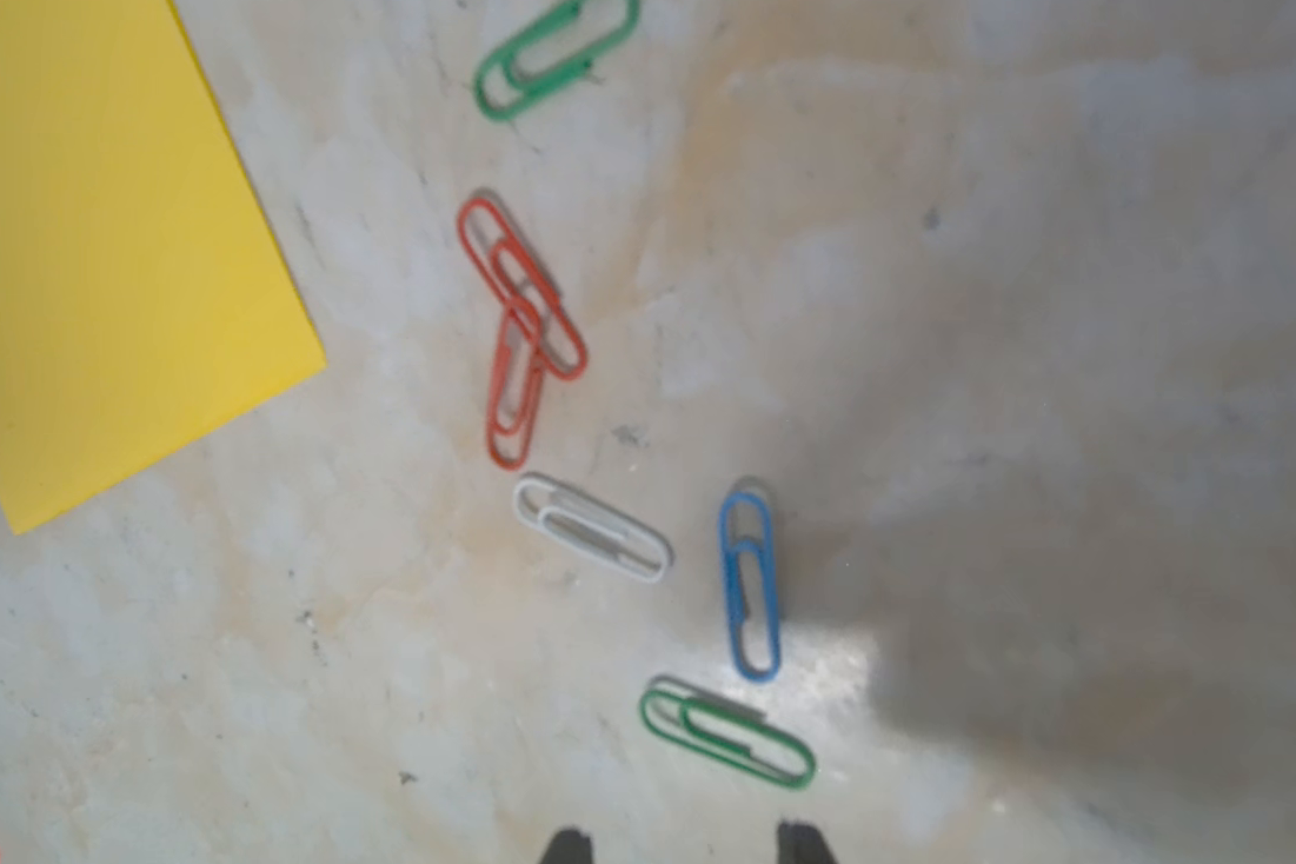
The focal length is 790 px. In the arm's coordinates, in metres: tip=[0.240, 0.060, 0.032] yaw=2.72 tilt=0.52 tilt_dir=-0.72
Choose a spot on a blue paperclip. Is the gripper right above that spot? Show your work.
Blue paperclip: pixel (751, 586)
Spot straight below the gripper: (776, 718)
Error right in the image ≈ -0.005 m
Error up in the image ≈ 0.020 m
Image right, in the arm's axes = (cos(yaw), sin(yaw)) = (cos(2.72), sin(2.72)) = (-0.912, 0.409)
Image up, in the arm's axes = (-sin(yaw), cos(yaw)) = (-0.409, -0.912)
Move = error right * image right + error up * image up = -0.005 * (-0.912, 0.409) + 0.020 * (-0.409, -0.912) = (-0.004, -0.020) m
Target = tip + move = (0.240, 0.060) + (-0.004, -0.020) = (0.236, 0.040) m
Length of the move = sqrt((-0.004)^2 + (-0.020)^2) = 0.02040 m
Lined up (within 0.02 m)? 0.02040 >= 0.02, so no
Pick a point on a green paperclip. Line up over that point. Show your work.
Green paperclip: pixel (726, 732)
Spot straight below the gripper: (776, 718)
Error right in the image ≈ -0.009 m
Error up in the image ≈ -0.005 m
Image right, in the arm's axes = (cos(yaw), sin(yaw)) = (cos(2.72), sin(2.72)) = (-0.912, 0.409)
Image up, in the arm's axes = (-sin(yaw), cos(yaw)) = (-0.409, -0.912)
Move = error right * image right + error up * image up = -0.009 * (-0.912, 0.409) + (-0.005) * (-0.409, -0.912) = (0.010, 0.001) m
Target = tip + move = (0.240, 0.060) + (0.010, 0.001) = (0.250, 0.061) m
Length of the move = sqrt(0.010^2 + 0.001^2) = 0.010 m
Lined up before moving (within 0.02 m)? 0.010 < 0.02, so yes
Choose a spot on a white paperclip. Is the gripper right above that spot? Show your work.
White paperclip: pixel (592, 526)
Spot straight below the gripper: (776, 718)
Error right in the image ≈ -0.030 m
Error up in the image ≈ 0.023 m
Image right, in the arm's axes = (cos(yaw), sin(yaw)) = (cos(2.72), sin(2.72)) = (-0.912, 0.409)
Image up, in the arm's axes = (-sin(yaw), cos(yaw)) = (-0.409, -0.912)
Move = error right * image right + error up * image up = -0.030 * (-0.912, 0.409) + 0.023 * (-0.409, -0.912) = (0.018, -0.033) m
Target = tip + move = (0.240, 0.060) + (0.018, -0.033) = (0.258, 0.027) m
Length of the move = sqrt(0.018^2 + (-0.033)^2) = 0.038 m
Lined up (within 0.02 m)? 0.038 >= 0.02, so no
